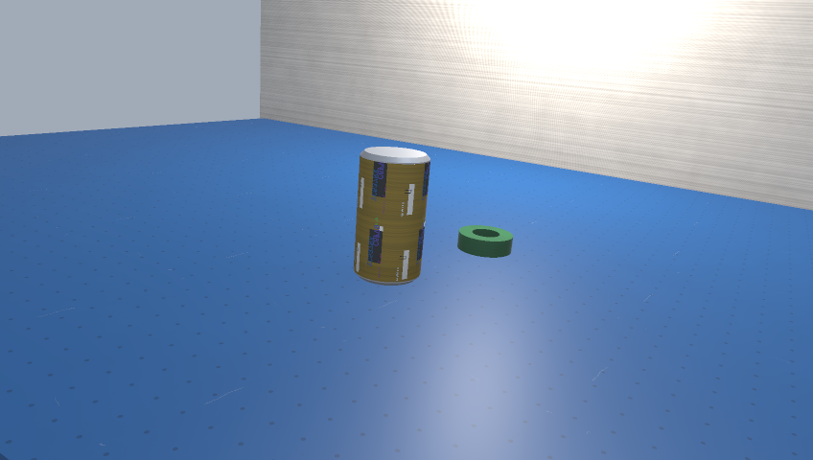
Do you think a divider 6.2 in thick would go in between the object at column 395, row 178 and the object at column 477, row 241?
nope
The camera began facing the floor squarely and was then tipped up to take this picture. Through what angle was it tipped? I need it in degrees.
73 deg
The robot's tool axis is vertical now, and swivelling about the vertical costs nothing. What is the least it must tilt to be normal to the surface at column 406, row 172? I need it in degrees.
90 deg
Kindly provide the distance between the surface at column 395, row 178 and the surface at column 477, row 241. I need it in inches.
6.7 in
